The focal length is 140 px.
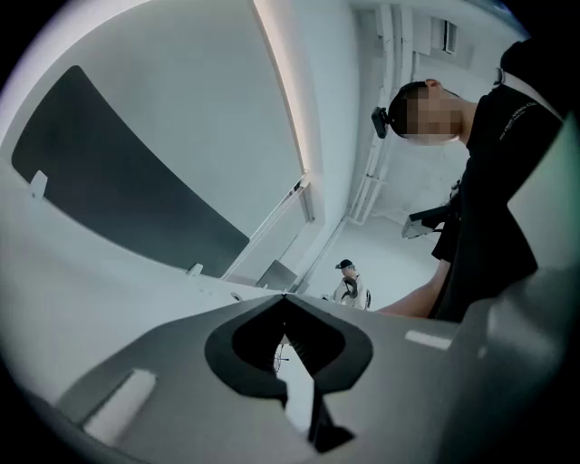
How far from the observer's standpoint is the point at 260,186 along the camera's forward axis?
76.6 centimetres

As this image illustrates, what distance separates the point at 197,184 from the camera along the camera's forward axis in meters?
0.488

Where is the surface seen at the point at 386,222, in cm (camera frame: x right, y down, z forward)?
(168.5, -11.9, 205.2)

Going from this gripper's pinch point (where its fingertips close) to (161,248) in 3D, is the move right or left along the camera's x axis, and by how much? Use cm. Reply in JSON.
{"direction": "left", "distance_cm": 38.7}

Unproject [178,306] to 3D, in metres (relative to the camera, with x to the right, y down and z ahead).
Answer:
(-0.287, 0.204, 0.275)

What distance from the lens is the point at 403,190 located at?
1.595 metres

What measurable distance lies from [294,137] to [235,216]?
1.996 ft

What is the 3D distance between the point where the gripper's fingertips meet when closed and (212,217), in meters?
0.422

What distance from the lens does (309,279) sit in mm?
1948

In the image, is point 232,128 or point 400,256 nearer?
point 232,128

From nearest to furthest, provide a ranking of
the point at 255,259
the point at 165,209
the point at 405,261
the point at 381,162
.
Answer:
the point at 165,209
the point at 255,259
the point at 381,162
the point at 405,261

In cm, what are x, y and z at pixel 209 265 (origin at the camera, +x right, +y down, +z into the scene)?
(-31.7, 14.9, 50.2)

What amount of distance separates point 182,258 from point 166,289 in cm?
12.8

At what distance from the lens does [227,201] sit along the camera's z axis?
64.8 centimetres

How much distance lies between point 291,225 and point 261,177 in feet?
2.022

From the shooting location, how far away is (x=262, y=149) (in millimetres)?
650

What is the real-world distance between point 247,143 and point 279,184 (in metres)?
0.349

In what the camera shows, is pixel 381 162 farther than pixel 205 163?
Yes

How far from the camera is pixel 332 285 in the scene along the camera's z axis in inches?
72.50

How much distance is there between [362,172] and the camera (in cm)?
162.2

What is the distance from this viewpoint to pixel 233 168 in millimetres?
584

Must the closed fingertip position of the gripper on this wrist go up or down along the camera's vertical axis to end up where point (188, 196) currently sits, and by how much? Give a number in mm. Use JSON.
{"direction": "up", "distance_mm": 148}

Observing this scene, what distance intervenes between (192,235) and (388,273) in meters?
2.308

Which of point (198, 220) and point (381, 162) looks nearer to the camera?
point (198, 220)

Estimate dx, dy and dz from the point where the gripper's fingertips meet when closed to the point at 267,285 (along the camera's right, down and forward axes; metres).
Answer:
(-0.164, 0.376, 0.896)

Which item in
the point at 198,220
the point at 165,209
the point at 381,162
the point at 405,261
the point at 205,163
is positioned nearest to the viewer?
the point at 165,209

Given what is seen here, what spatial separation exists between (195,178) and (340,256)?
80.11 inches
